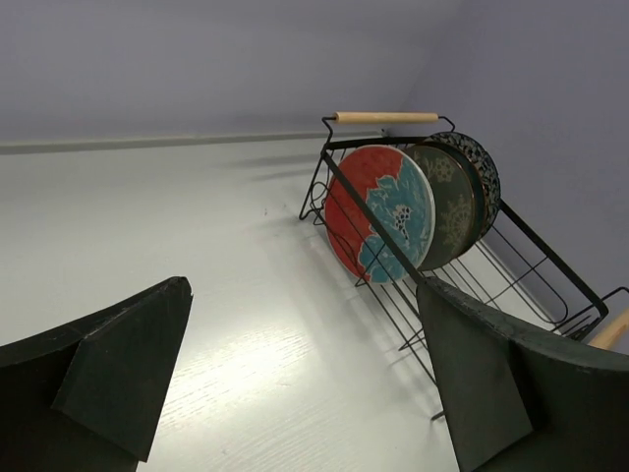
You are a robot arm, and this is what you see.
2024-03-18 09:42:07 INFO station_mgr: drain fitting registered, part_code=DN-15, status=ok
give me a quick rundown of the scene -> A black wire rack with light wooden handles sits on a glossy white surface, holding a few patterned plates at its far end. The front plate is red and blue with a floral design. Two dark gripper fingers show at the bottom, with plain pale walls behind.
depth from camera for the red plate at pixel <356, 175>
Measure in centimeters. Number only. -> 60.3
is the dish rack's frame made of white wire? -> no, the wire is black
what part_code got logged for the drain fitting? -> DN-15
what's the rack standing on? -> a shiny white flat surface
